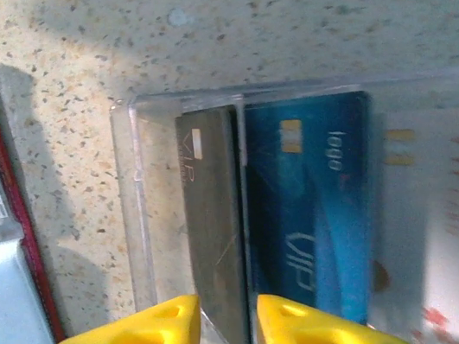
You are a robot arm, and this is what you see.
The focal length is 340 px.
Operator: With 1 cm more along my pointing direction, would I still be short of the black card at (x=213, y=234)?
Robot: Yep
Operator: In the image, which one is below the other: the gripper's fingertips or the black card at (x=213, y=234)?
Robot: The gripper's fingertips
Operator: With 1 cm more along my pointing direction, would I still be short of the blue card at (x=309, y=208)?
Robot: Yep
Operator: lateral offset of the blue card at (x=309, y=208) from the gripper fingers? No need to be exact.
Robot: Right: 3 cm
